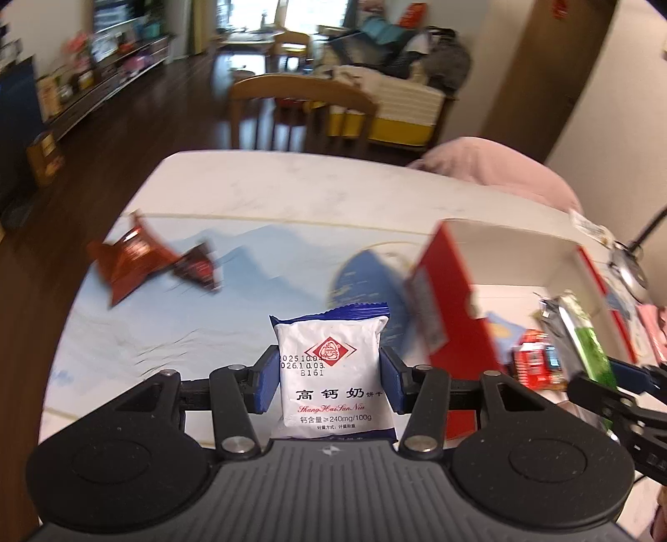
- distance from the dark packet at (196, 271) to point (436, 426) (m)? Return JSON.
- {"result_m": 0.307}
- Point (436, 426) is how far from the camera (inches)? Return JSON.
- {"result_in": 2.6}
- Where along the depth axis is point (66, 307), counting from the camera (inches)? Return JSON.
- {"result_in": 38.3}
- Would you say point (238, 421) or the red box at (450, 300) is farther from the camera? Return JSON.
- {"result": "red box at (450, 300)"}
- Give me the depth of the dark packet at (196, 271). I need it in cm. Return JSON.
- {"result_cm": 31.7}
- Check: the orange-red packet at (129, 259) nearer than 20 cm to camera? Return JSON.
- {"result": false}
